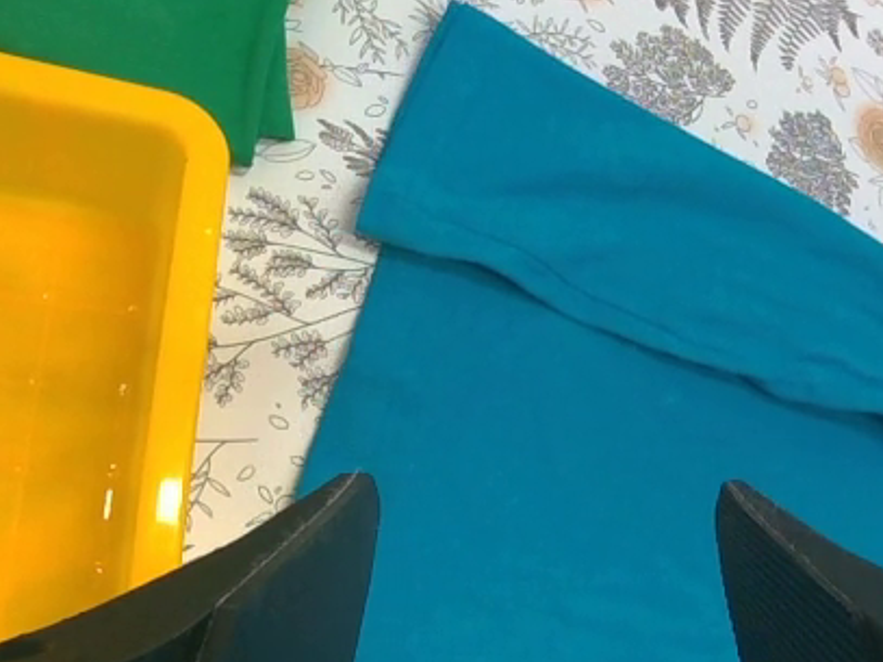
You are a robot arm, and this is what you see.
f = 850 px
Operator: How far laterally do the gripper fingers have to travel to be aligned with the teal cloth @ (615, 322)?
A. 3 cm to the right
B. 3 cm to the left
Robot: A
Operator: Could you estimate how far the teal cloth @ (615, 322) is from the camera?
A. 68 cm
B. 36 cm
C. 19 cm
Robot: B
